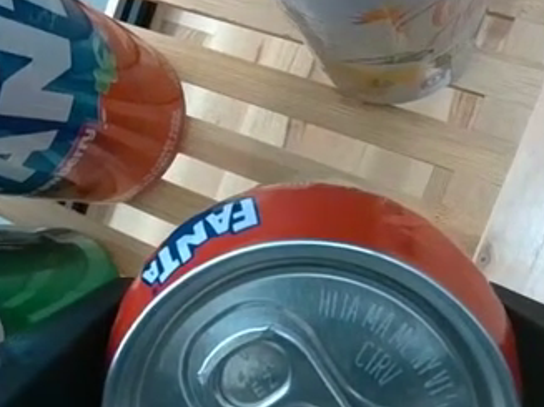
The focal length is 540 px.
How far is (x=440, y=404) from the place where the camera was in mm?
73

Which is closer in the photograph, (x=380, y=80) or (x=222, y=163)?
(x=380, y=80)

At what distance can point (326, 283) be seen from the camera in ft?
0.24

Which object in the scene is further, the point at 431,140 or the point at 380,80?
the point at 431,140

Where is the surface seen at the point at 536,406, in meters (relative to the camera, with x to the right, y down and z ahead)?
(0.040, 0.031, 0.082)

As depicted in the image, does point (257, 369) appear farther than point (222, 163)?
No

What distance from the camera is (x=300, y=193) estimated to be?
0.09m

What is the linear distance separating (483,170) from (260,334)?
0.430 feet

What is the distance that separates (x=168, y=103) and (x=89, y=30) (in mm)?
46

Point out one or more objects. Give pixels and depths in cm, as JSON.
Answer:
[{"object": "upright orange can", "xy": [318, 339], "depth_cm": 7.4}]

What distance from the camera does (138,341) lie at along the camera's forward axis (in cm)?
7.6

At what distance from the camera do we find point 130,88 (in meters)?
0.16

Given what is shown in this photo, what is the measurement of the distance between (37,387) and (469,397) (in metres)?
0.06

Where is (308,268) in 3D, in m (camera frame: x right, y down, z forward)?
(0.005, 0.009, 0.074)

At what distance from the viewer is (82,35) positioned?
0.14 m

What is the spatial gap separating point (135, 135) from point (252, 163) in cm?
4.8

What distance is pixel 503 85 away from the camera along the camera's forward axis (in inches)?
7.07

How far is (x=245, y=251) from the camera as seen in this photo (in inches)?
2.92
